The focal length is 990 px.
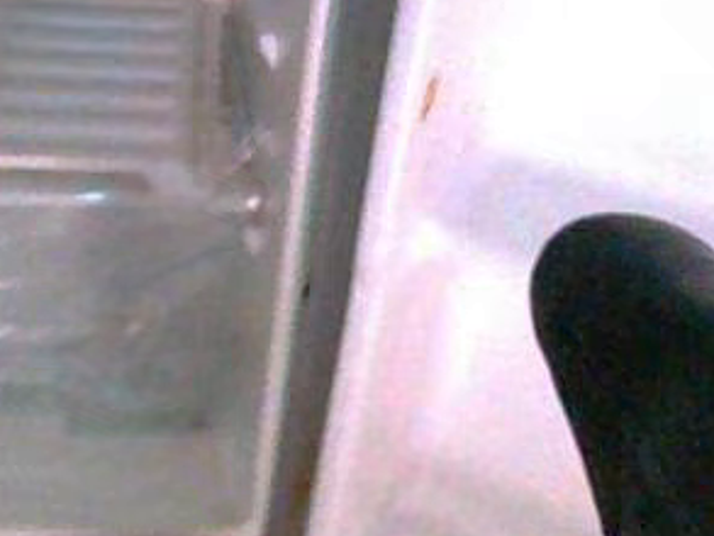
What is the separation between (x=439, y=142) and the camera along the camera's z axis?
314mm

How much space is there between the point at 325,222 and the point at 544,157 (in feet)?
0.397

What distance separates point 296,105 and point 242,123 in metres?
0.131

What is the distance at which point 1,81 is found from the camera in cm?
58.3

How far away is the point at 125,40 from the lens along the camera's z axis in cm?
64.0

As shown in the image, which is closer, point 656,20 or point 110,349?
point 656,20

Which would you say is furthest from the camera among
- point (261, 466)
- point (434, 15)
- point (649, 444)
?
point (261, 466)

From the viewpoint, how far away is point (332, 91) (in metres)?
0.386

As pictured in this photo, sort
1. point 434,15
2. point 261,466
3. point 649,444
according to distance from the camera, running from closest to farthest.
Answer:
point 649,444 → point 434,15 → point 261,466

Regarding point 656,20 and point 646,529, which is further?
point 656,20

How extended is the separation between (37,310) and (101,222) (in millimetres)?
96

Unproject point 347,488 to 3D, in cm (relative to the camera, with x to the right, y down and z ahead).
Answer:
(-0.5, 8.6, 39.9)

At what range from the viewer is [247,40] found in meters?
0.627

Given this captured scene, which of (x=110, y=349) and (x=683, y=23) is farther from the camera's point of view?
(x=110, y=349)

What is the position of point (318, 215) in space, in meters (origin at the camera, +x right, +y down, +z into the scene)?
(-0.018, -0.023, 0.440)

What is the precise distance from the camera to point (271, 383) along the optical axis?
20.91 inches

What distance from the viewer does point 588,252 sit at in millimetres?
100

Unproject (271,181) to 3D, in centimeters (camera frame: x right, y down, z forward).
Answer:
(-4.7, -4.7, 52.9)

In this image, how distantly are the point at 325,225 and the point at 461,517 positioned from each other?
142mm

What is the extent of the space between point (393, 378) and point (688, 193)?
0.119 metres

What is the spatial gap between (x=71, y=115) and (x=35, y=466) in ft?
0.834

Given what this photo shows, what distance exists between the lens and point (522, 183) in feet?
1.107

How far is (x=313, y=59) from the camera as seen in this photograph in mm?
422
